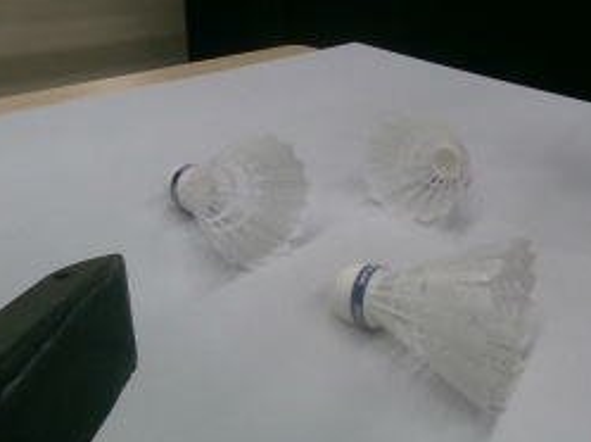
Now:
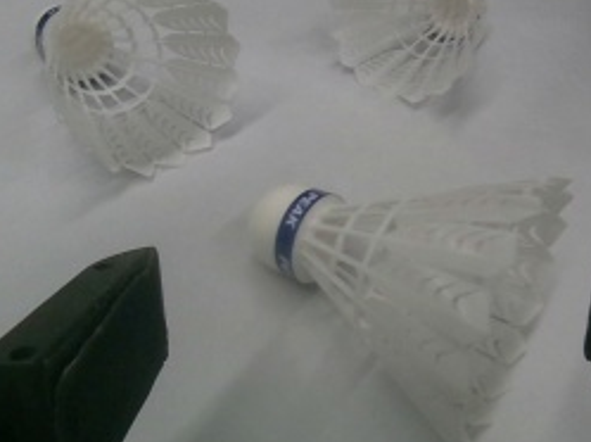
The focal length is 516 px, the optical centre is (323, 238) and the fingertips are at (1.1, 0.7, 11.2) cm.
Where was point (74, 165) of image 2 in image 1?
[198, 263]
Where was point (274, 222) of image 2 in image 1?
[348, 284]
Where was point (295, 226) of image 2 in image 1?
[364, 284]
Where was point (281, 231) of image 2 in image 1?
[355, 288]
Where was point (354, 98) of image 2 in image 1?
[383, 220]
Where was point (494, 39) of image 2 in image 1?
[478, 180]
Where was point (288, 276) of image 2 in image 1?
[359, 323]
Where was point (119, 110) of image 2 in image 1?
[225, 229]
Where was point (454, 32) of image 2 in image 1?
[448, 176]
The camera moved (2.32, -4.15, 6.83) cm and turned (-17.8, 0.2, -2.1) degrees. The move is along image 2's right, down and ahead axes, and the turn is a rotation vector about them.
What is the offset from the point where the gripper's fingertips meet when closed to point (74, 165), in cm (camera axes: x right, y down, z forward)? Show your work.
Same point in image 1: (198, 263)
Lens distortion: small
With the camera's turn undone = (198, 263) rotated by (17.8, -0.2, 2.1) degrees = (194, 95)
Disparity in x = 194 - 74 = 120 px
Pixels from centre = 194 - 323 = -129 px
Depth = (focal length · move right - pixels from centre · move ahead) / disparity = (516 · 2.32 - (-129) · 6.83) / 120 = (1197.12 - (-881.07)) / 120 = 2078.19 / 120 = 17.3 cm
Right of the camera = (x - centre x) · depth / focal length = (74 - 323) · 17.3 / 516 = -8.3 cm
Down from the camera = (y - centre y) · depth / focal length = (165 - 238) · 17.3 / 516 = -2.4 cm
From the fingertips = (right, down, depth) - fingertips = (-8.3, -2.4, 17.3) - (1.1, 0.7, 11.2) = (-9.4, -3.1, 6.1) cm
Between the fingers? no
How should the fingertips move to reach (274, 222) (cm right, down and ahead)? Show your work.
Same point in image 1: (348, 284)
Lens distortion: small
With the camera's turn undone = (348, 284) rotated by (17.8, -0.2, 2.1) degrees = (348, 123)
Disparity in y = 123 - 222 = -99 px
Pixels from centre = 123 - 238 = -115 px
Depth = (focal length · move down - pixels from centre · move ahead) / disparity = (516 · (-4.15) - (-115) · 6.83) / (-99) = (-2141.4 - (-785.45)) / (-99) = -1355.95 / (-99) = 13.7 cm
Right of the camera = (x - centre x) · depth / focal length = (274 - 323) · 13.7 / 516 = -1.3 cm
Down from the camera = (y - centre y) · depth / focal length = (222 - 238) · 13.7 / 516 = -0.4 cm
From the fingertips = (right, down, depth) - fingertips = (-1.3, -0.4, 13.7) - (1.1, 0.7, 11.2) = (-2.4, -1.1, 2.5) cm
Between the fingers? no
